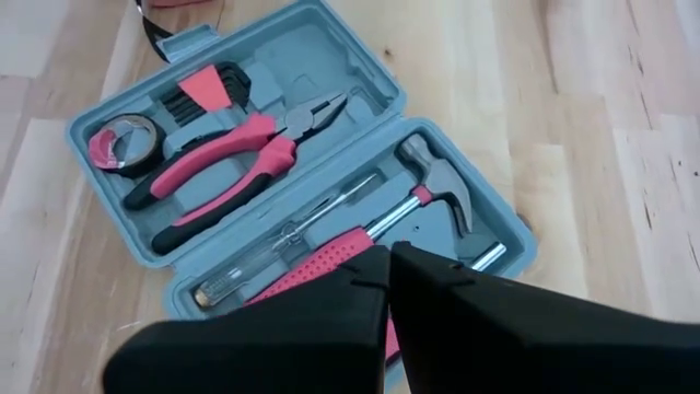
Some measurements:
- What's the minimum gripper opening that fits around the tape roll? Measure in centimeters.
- 4 centimeters.
